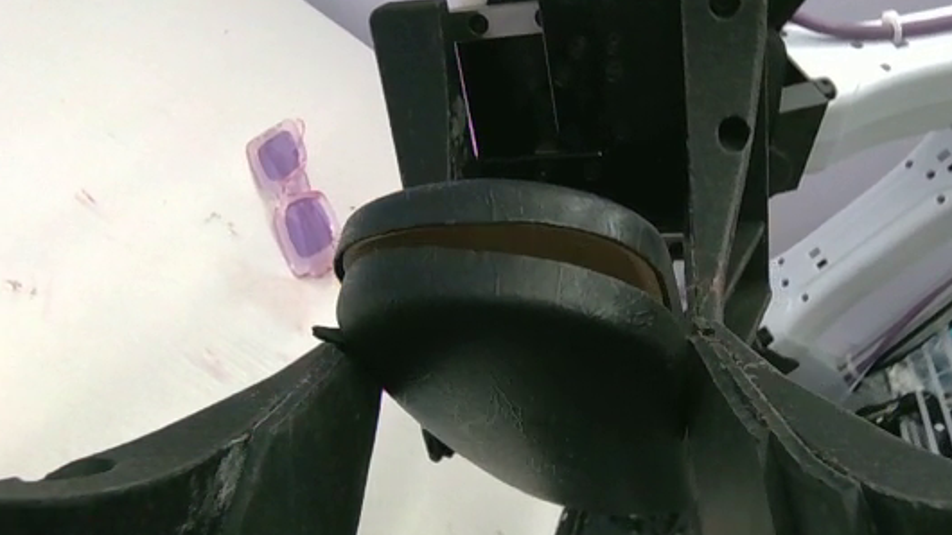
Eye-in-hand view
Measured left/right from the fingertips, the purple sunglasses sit 8 in left.
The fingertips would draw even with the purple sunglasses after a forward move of 12 in.
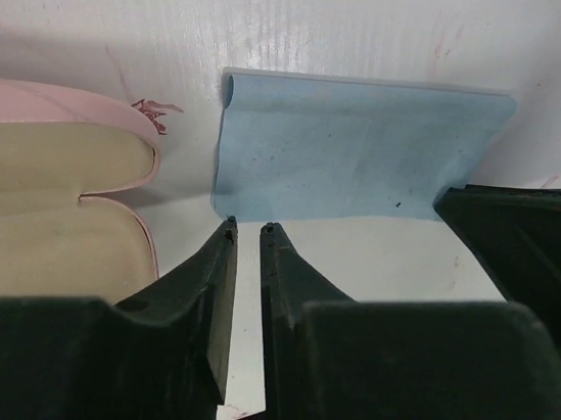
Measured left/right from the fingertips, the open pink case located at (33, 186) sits 3 in left.
